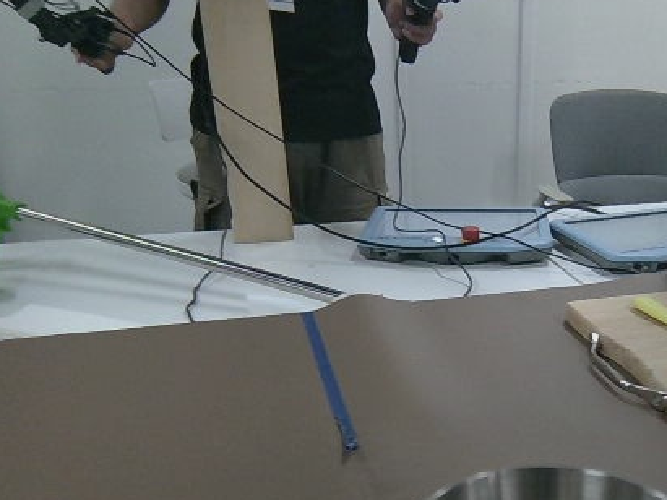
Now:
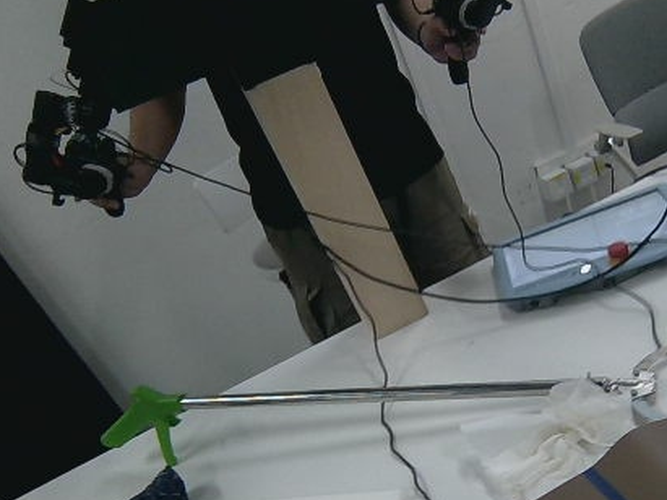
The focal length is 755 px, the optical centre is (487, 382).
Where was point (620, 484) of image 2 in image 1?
[324, 325]
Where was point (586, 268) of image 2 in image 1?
[438, 239]
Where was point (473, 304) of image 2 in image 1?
[331, 234]
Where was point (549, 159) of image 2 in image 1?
hidden
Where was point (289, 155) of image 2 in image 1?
[211, 37]
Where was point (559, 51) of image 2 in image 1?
[537, 119]
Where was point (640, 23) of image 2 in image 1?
[607, 114]
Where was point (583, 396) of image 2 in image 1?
hidden
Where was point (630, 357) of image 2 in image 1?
hidden
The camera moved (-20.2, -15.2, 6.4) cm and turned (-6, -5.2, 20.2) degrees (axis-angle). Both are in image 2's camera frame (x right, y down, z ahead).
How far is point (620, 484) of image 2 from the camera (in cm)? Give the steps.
Same point in image 1: (324, 325)
Lens distortion: small
Corrected for the turn = (324, 325) rotated by (6, 5.2, -20.2) degrees = (369, 296)
Parallax in x = 369 - 620 = -251 px
Pixels from centre = 369 - 487 = -118 px
Depth = (focal length × move right - pixels from centre × move ahead) / parallax = (755 × (-20.2) - (-118) × 6.4) / (-251) = (-15251 - (-755.2)) / (-251) = -14495.8 / (-251) = 57.8 cm
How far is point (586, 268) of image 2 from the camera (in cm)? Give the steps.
Same point in image 1: (438, 239)
Lens distortion: small
Corrected for the turn = (438, 239) rotated by (6, 5.2, -20.2) degrees = (444, 172)
Parallax in x = 444 - 586 = -142 px
Pixels from centre = 444 - 487 = -43 px
Depth = (focal length × move right - pixels from centre × move ahead) / parallax = (755 × (-20.2) - (-43) × 6.4) / (-142) = (-15251 - (-275.2)) / (-142) = -14975.8 / (-142) = 105.5 cm
